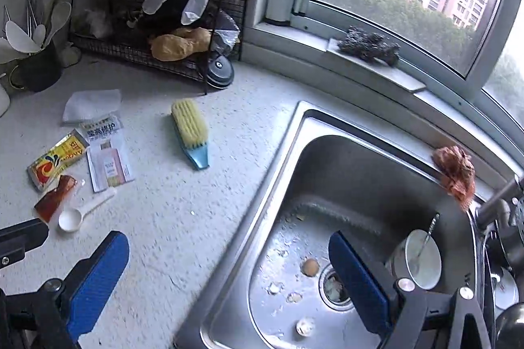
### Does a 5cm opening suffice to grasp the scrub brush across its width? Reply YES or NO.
YES

